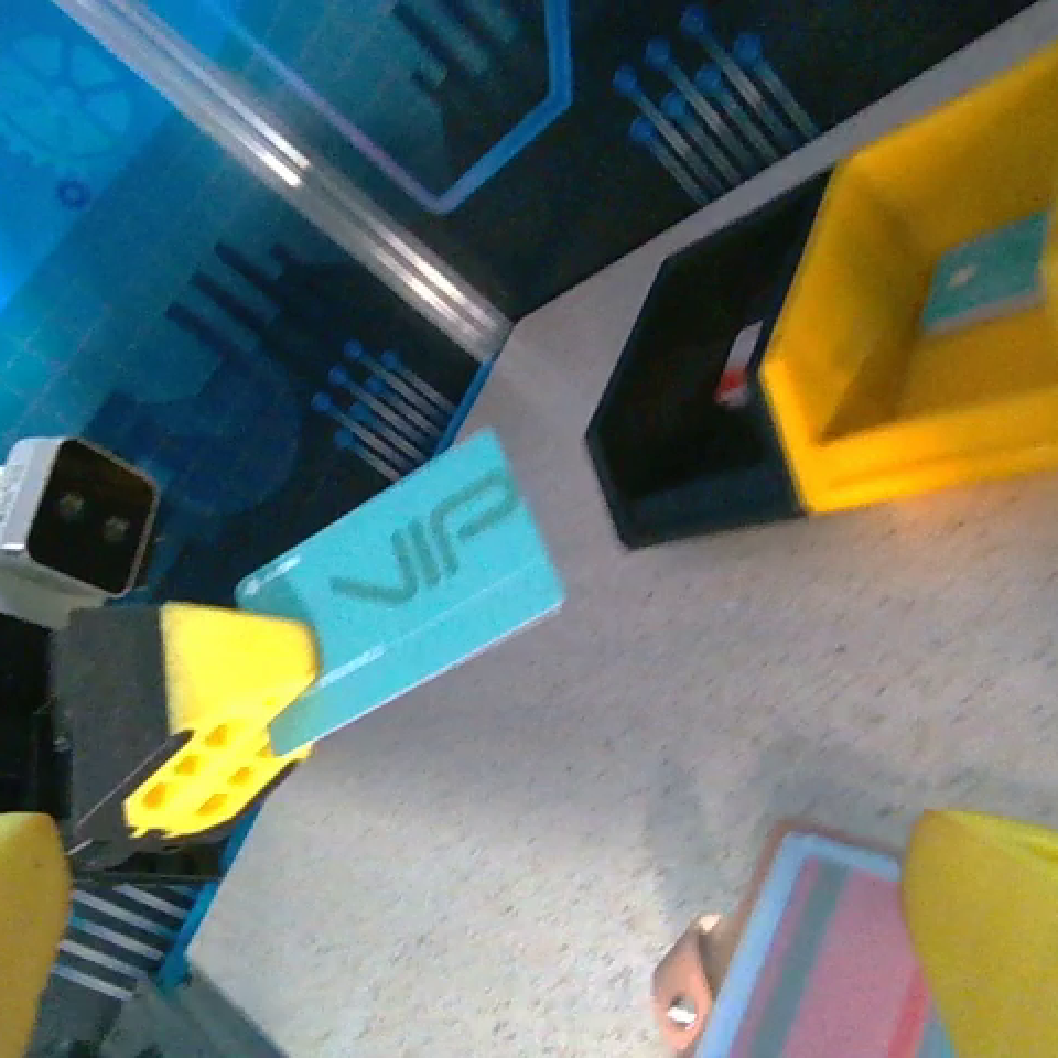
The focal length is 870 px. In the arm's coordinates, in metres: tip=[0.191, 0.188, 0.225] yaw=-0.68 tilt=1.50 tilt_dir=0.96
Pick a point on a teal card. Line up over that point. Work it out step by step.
Teal card: pixel (433, 571)
Where the gripper would land: right of the picture
Offset right in the picture: about -0.038 m
Offset up in the picture: about 0.117 m
Picture right, in the arm's axes = (cos(yaw), sin(yaw)) = (cos(-0.68), sin(-0.68)) = (0.778, -0.629)
Picture up, in the arm's axes = (-sin(yaw), cos(yaw)) = (0.629, 0.778)
Move = offset right * picture right + offset up * picture up = -0.038 * (0.778, -0.629) + 0.117 * (0.629, 0.778) = (0.044, 0.115) m
Target = tip + move = (0.191, 0.188) + (0.044, 0.115) = (0.235, 0.303) m
Length of the move = sqrt(0.044^2 + 0.115^2) = 0.123 m
Lined up to begin with (within 0.02 m)? 0.123 >= 0.02, so no
